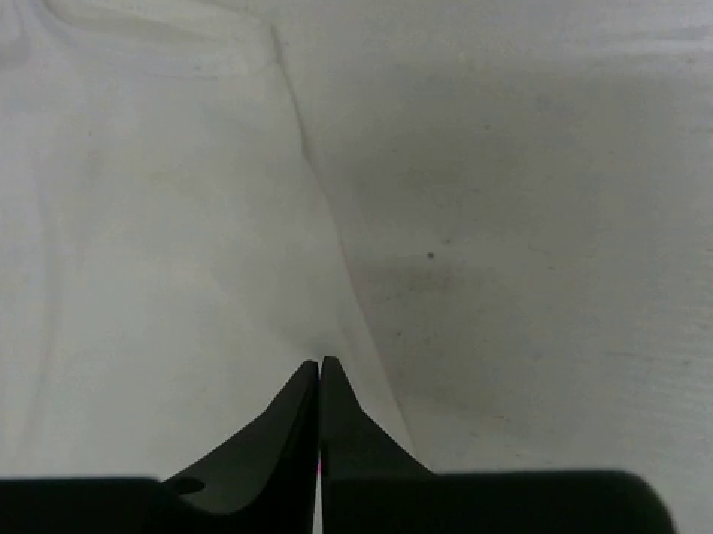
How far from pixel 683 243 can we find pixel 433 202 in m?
0.056

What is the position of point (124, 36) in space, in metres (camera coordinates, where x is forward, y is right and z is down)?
(0.175, -0.069, -0.069)

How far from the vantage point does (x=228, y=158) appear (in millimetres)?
168

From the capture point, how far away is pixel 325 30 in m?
0.149

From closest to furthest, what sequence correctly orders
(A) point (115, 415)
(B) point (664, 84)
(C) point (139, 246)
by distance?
(B) point (664, 84), (C) point (139, 246), (A) point (115, 415)

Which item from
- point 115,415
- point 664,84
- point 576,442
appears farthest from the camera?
point 115,415

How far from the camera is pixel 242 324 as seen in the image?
0.585ft

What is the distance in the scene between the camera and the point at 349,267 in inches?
6.29

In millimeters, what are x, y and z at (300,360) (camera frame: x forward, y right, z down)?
(172, -17, 28)

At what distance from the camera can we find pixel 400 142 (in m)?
0.147

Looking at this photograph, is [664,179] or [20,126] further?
[20,126]

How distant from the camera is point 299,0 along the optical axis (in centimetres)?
15.1

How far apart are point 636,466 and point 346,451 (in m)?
0.088

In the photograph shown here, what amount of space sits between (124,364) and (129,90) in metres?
0.093

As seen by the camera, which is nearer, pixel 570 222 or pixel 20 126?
pixel 570 222

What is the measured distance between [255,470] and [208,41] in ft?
0.416

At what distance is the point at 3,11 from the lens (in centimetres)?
19.3

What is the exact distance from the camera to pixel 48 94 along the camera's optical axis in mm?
192

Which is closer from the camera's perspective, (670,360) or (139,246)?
(670,360)

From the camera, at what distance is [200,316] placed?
184 millimetres

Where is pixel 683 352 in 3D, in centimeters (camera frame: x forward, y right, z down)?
(13.0, 7.2, 1.9)

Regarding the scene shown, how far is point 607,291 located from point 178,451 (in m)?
0.149

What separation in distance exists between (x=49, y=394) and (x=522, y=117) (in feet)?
0.658
